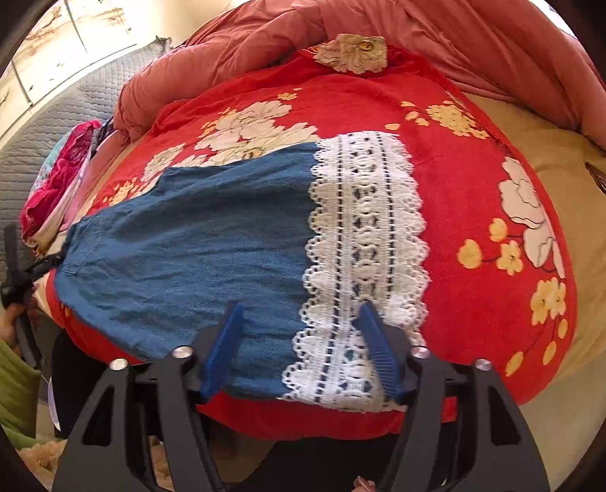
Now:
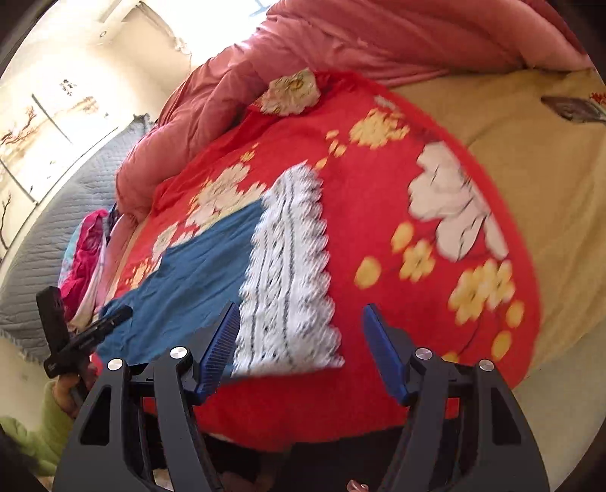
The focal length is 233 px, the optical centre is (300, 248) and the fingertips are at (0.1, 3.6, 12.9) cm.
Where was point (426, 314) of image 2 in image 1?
[513, 309]
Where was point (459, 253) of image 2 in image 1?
[538, 262]
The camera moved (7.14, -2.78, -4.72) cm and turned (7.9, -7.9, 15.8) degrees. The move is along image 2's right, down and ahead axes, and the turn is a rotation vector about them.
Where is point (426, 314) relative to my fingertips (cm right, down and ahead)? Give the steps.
Match in image 1: (513, 309)
Lens distortion: too large to triangulate
Estimated depth ≈ 11.6 cm
Right of the camera ≈ 7.2 cm
Down from the camera ≈ 3.8 cm
From the fingertips = (right, down, depth) − fingertips = (7.2, 3.8, 11.6) − (0.1, 3.6, 12.9) = (7.1, 0.2, -1.3) cm
Would closing now pinch that exact spot? no
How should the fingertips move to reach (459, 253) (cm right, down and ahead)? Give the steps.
Match in image 1: (538, 262)
Lens distortion: too large to triangulate
Estimated depth ≈ 11.8 cm
Right of the camera ≈ 9.7 cm
Down from the camera ≈ 0.3 cm
From the fingertips = (right, down, depth) − fingertips = (9.7, 0.3, 11.8) − (0.1, 3.6, 12.9) = (9.6, -3.3, -1.1) cm
Would closing now pinch that exact spot? no
